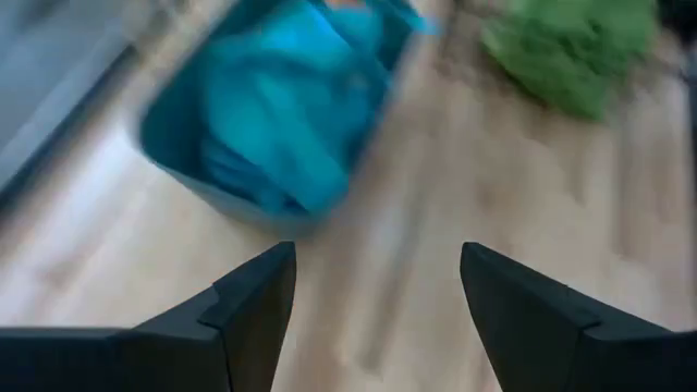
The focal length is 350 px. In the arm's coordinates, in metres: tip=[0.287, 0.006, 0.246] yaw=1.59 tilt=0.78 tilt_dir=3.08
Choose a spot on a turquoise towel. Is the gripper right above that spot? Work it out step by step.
Turquoise towel: at (285, 120)
Going straight down, the gripper lands at: (342, 329)
Offset right in the picture ≈ -0.058 m
Offset up in the picture ≈ 0.165 m
Picture right, in the arm's axes = (cos(yaw), sin(yaw)) = (cos(1.59), sin(1.59)) = (-0.019, 1.000)
Picture up, in the arm's axes = (-sin(yaw), cos(yaw)) = (-1.000, -0.019)
Move = offset right × picture right + offset up × picture up = -0.058 × (-0.019, 1.000) + 0.165 × (-1.000, -0.019) = (-0.164, -0.061) m
Target = tip + move = (0.287, 0.006) + (-0.164, -0.061) = (0.123, -0.055) m
Distance to move = √((-0.164)² + (-0.061)²) = 0.175 m
Lined up (within 0.02 m)? 0.175 ≥ 0.02, so no
